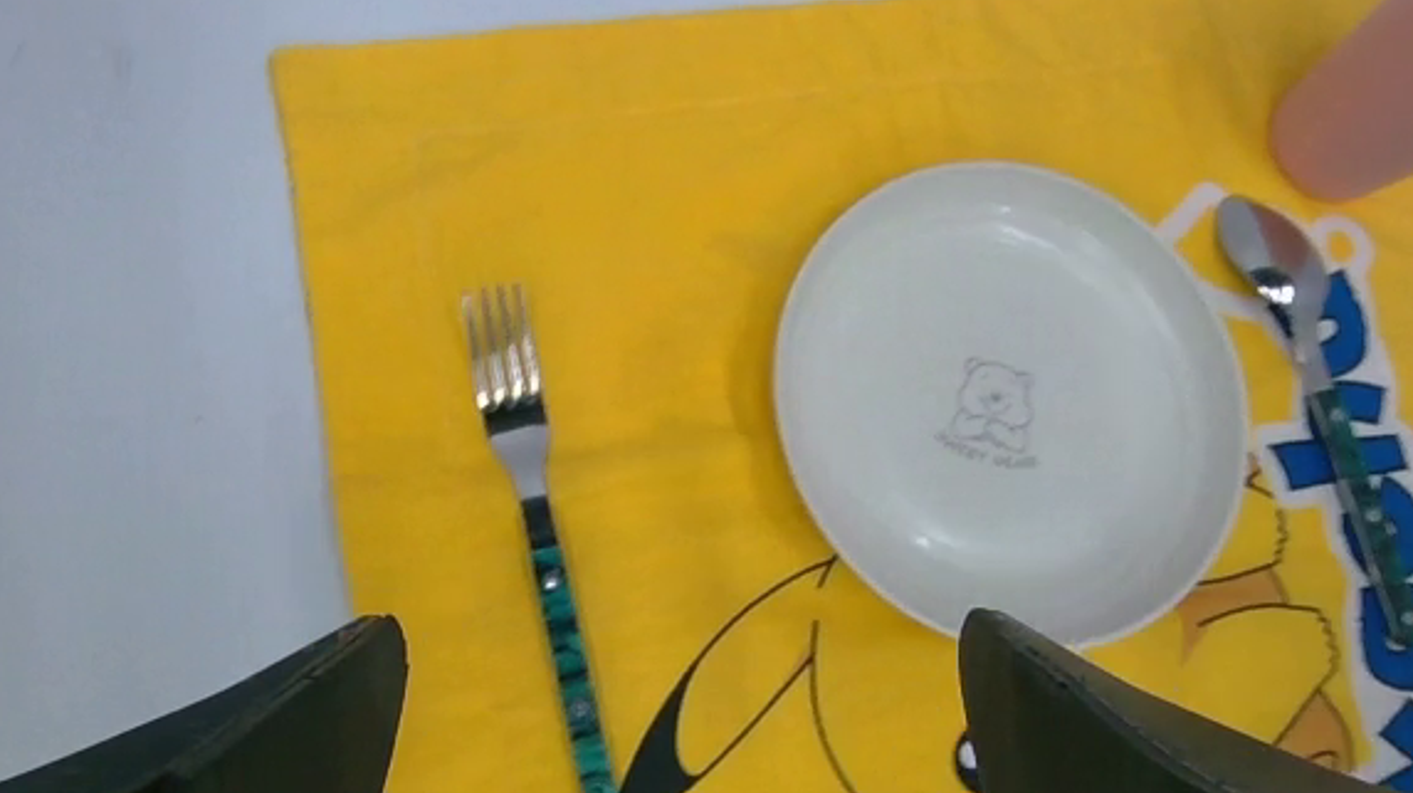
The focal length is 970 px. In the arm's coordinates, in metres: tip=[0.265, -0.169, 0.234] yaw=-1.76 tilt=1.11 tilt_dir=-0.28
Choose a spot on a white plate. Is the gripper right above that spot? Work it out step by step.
White plate: pixel (1014, 401)
Going straight down, the gripper lands at: (578, 697)
Error right in the picture ~ 0.176 m
Error up in the picture ~ 0.121 m
Picture right, in the arm's axes = (cos(yaw), sin(yaw)) = (cos(-1.76), sin(-1.76)) = (-0.188, -0.982)
Picture up, in the arm's axes = (-sin(yaw), cos(yaw)) = (0.982, -0.188)
Move = error right * picture right + error up * picture up = 0.176 * (-0.188, -0.982) + 0.121 * (0.982, -0.188) = (0.086, -0.196) m
Goal = tip + move = (0.265, -0.169) + (0.086, -0.196) = (0.351, -0.365) m
Distance to move = sqrt(0.086**2 + (-0.196)**2) = 0.214 m
Lined up (within 0.02 m)? 0.214 >= 0.02, so no
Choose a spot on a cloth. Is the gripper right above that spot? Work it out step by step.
Cloth: pixel (645, 169)
Going straight down, the gripper lands at: (578, 697)
Error right in the picture ~ 0.022 m
Error up in the picture ~ 0.212 m
Picture right, in the arm's axes = (cos(yaw), sin(yaw)) = (cos(-1.76), sin(-1.76)) = (-0.188, -0.982)
Picture up, in the arm's axes = (-sin(yaw), cos(yaw)) = (0.982, -0.188)
Move = error right * picture right + error up * picture up = 0.022 * (-0.188, -0.982) + 0.212 * (0.982, -0.188) = (0.204, -0.061) m
Goal = tip + move = (0.265, -0.169) + (0.204, -0.061) = (0.469, -0.230) m
Distance to move = sqrt(0.204**2 + (-0.061)**2) = 0.213 m
Lined up (within 0.02 m)? 0.213 >= 0.02, so no
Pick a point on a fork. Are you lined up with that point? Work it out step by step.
Fork: pixel (507, 389)
Going straight down, the gripper lands at: (578, 697)
Error right in the picture ~ -0.030 m
Error up in the picture ~ 0.114 m
Picture right, in the arm's axes = (cos(yaw), sin(yaw)) = (cos(-1.76), sin(-1.76)) = (-0.188, -0.982)
Picture up, in the arm's axes = (-sin(yaw), cos(yaw)) = (0.982, -0.188)
Move = error right * picture right + error up * picture up = -0.030 * (-0.188, -0.982) + 0.114 * (0.982, -0.188) = (0.118, 0.008) m
Goal = tip + move = (0.265, -0.169) + (0.118, 0.008) = (0.383, -0.161) m
Distance to move = sqrt(0.118**2 + 0.008**2) = 0.118 m
Lined up (within 0.02 m)? 0.118 >= 0.02, so no
